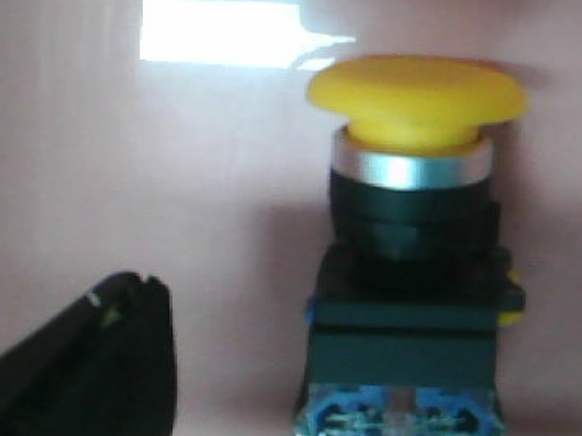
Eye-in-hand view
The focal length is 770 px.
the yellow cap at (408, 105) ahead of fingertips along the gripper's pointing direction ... 17 mm
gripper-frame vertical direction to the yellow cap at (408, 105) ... up
